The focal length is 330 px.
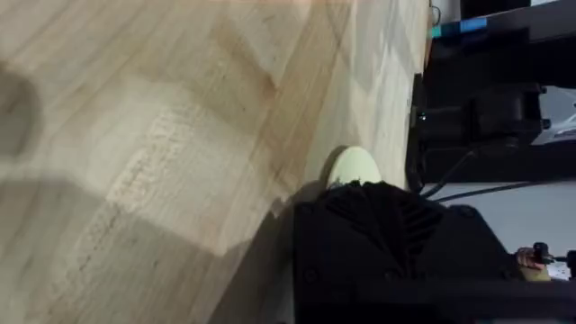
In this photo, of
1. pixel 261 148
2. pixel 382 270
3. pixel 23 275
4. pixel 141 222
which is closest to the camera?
pixel 23 275

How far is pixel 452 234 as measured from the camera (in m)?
0.143

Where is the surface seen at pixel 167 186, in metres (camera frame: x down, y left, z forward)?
(0.007, 0.038, 0.105)

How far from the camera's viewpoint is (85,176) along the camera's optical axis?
0.083 metres

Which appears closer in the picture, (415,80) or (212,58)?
(212,58)

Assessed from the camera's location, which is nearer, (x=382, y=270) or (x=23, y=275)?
(x=23, y=275)

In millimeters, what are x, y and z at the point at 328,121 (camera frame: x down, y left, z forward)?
(-30, -30, 223)

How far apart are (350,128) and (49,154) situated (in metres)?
0.213

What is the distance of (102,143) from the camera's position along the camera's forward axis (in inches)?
3.43

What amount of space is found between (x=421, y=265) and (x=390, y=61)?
0.319 metres

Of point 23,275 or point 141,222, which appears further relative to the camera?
point 141,222

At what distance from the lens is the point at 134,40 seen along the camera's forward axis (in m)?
0.096

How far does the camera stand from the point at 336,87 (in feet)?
0.770

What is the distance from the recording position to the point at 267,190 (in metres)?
0.155

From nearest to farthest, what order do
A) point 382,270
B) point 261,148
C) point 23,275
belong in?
point 23,275
point 382,270
point 261,148

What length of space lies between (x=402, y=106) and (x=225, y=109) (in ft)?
1.222

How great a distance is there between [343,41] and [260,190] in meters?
0.156

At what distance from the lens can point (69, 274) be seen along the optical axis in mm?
79

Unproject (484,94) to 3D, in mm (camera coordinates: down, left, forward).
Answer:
(-96, -268, 441)

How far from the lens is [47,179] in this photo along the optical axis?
76 millimetres

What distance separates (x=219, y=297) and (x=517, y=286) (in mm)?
103

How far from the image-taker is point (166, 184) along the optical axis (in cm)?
10.5

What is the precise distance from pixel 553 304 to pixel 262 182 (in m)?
0.112
